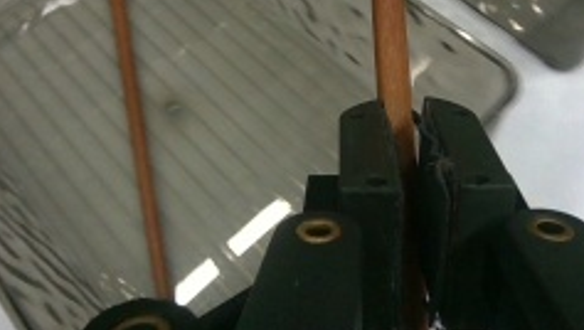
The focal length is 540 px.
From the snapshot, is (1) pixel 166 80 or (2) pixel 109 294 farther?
(1) pixel 166 80

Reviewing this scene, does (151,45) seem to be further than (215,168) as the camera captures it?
Yes

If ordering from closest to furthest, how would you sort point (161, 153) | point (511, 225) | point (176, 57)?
point (511, 225) → point (161, 153) → point (176, 57)

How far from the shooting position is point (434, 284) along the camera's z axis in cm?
8.2

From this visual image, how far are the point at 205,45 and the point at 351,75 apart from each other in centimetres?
7.8

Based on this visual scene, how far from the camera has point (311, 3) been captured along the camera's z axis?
244 millimetres

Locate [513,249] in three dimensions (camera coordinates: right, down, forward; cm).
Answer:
(2.9, 1.1, 6.8)

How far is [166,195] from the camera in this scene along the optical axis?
9.76 inches

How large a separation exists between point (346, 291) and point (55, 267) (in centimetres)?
18.2

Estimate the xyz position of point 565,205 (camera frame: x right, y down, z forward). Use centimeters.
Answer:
(11.7, 1.8, 21.8)

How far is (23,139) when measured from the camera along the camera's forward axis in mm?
274

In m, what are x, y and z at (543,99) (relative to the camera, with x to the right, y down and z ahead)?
(0.118, -0.030, 0.239)

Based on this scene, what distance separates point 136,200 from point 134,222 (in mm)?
10

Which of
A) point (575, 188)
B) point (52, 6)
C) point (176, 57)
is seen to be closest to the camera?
point (575, 188)

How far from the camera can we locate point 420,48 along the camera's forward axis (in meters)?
0.196

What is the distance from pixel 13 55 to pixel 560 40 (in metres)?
0.276

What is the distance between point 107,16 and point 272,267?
0.266 m

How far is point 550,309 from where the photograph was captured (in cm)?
5.8

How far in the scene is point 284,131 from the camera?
9.89 inches

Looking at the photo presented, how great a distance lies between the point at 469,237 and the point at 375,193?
0.050 feet

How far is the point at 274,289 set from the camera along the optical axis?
6.4 cm

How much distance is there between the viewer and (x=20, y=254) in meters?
0.192

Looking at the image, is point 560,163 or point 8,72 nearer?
point 560,163
